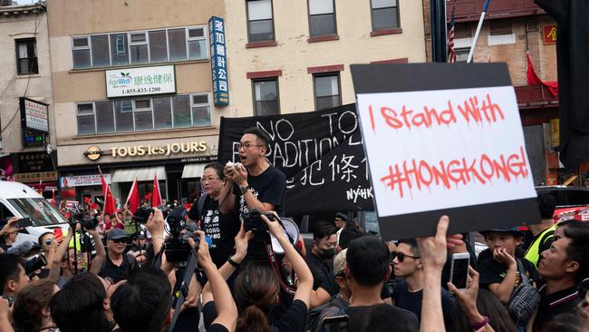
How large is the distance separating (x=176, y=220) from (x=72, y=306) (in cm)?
87

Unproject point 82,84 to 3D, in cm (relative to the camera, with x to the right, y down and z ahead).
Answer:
(-856, -327, 2611)

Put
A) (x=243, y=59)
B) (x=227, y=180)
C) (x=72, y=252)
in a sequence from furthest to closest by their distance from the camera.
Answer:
(x=243, y=59) > (x=72, y=252) > (x=227, y=180)

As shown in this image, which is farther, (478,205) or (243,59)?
(243,59)

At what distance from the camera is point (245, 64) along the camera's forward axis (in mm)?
25109

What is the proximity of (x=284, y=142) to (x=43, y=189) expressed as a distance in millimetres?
21043

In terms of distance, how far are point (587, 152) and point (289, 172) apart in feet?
13.8

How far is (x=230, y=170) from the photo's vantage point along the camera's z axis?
15.0 ft

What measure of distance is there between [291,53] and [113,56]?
722 cm

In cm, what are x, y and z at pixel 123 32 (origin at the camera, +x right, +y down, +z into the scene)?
(-682, -534, 2588)

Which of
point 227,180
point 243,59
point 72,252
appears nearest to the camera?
point 227,180

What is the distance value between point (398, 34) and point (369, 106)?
22746mm

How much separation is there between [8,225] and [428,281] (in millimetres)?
6064

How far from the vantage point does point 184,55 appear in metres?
25.5

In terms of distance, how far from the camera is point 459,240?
9.00 feet

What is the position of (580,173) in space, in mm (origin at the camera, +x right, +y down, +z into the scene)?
(10405, 280, 23578)

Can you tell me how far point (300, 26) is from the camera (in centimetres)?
2498

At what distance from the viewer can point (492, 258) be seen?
4.54m

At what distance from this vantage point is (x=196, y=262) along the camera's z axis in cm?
361

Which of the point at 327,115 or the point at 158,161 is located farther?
the point at 158,161

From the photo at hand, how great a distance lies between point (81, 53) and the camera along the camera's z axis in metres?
26.2

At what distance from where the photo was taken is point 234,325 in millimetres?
3137
